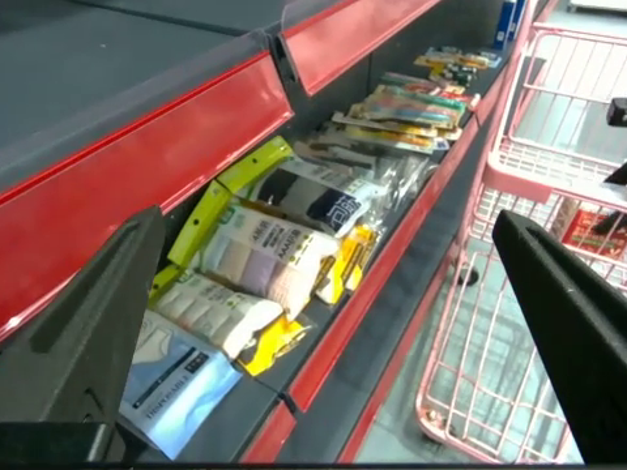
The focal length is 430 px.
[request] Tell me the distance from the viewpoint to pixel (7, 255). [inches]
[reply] Maybe 5.8 inches.
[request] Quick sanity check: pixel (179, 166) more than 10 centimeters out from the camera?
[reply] Yep.
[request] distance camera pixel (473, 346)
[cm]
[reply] It's roughly 118.6 centimeters from the lens.
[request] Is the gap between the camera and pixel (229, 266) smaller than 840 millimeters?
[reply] Yep.
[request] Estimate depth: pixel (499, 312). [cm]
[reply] 126.4 centimeters, roughly.
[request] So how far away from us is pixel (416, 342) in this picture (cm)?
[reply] Somewhere near 115.9 centimeters.
